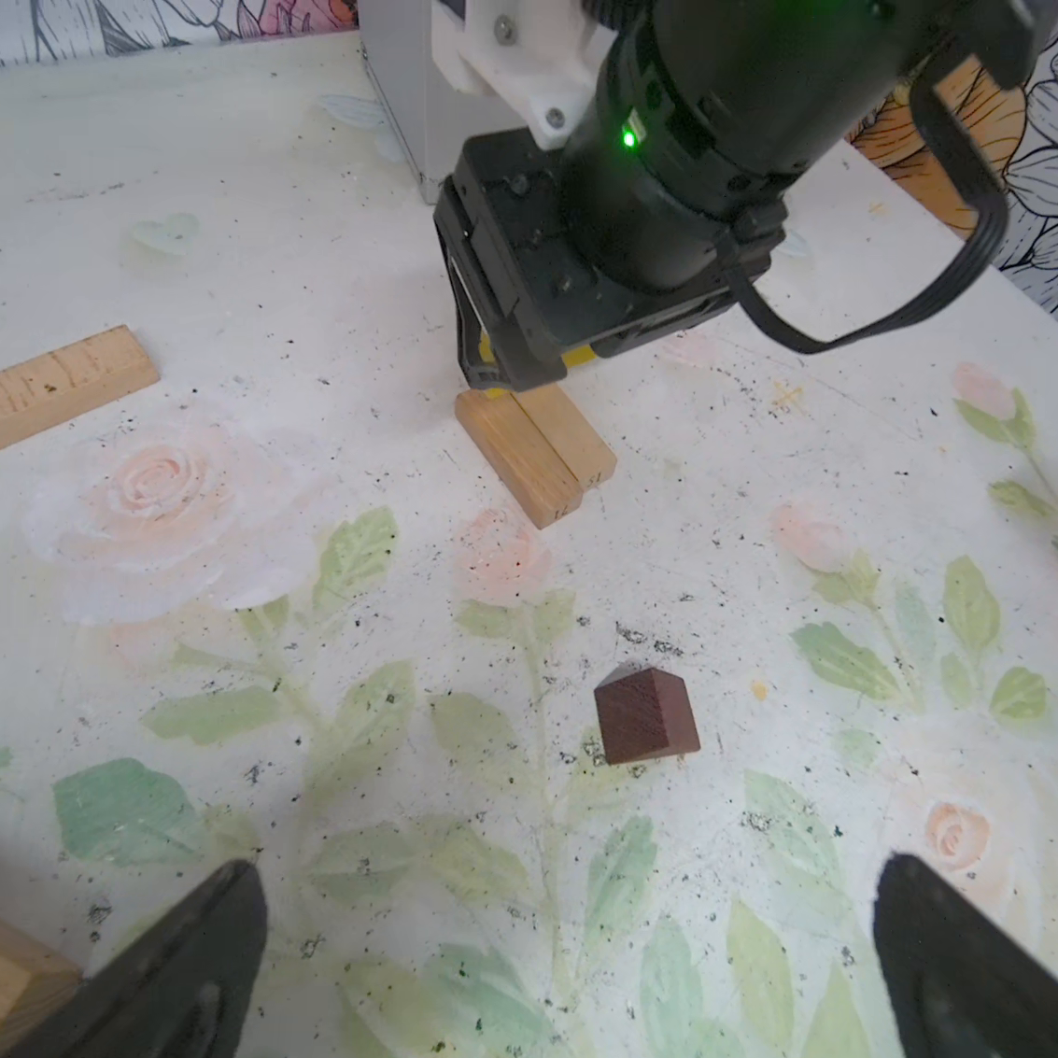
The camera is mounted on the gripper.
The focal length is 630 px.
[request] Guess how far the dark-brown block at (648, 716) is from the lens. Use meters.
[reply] 0.247 meters.
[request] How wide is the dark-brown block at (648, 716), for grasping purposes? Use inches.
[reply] 1.5 inches.
